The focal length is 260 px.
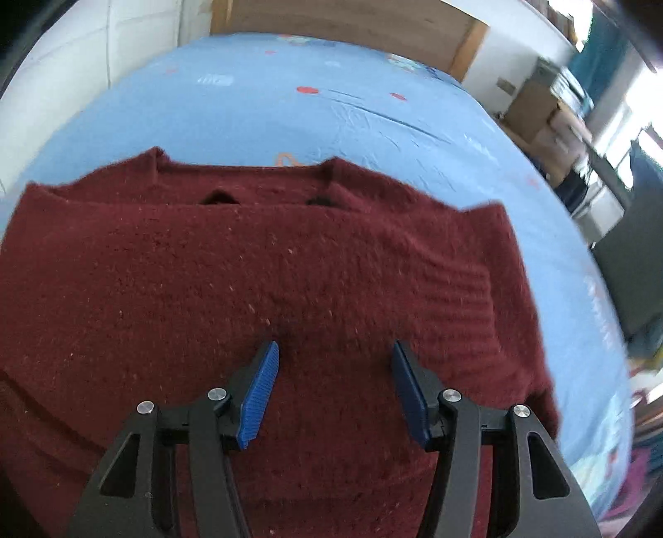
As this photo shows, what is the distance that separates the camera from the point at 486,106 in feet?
3.846

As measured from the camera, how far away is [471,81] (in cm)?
103.8
